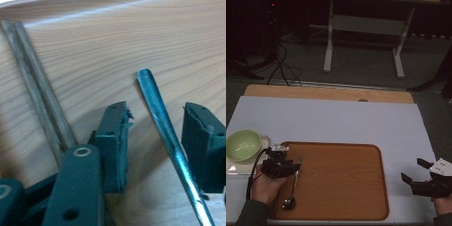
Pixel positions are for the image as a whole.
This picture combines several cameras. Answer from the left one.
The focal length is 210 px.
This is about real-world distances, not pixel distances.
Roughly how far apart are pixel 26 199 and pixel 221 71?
0.14m

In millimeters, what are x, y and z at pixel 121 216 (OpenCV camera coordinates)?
(4, 49, 98)

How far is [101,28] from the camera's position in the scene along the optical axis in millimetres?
132

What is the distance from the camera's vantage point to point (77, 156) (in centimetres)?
7.0

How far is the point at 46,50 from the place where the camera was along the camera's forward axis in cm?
12.2

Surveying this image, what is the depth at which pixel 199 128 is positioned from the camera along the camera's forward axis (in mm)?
77

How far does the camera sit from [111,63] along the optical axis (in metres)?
0.12

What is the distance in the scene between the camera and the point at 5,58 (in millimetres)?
116

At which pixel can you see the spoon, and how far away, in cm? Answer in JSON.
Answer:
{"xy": [169, 141], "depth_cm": 11.2}

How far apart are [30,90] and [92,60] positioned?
3.8 centimetres

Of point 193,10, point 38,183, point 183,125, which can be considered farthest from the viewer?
point 193,10

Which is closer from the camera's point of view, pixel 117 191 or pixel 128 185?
pixel 117 191

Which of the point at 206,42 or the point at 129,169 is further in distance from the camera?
the point at 206,42

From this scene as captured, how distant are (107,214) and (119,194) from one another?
0.01 m

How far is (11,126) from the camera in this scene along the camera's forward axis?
105 mm

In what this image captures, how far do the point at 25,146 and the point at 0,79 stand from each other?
3.8cm

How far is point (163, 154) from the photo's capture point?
11.0cm

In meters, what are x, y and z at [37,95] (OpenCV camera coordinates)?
(-0.039, -0.009, 0.110)
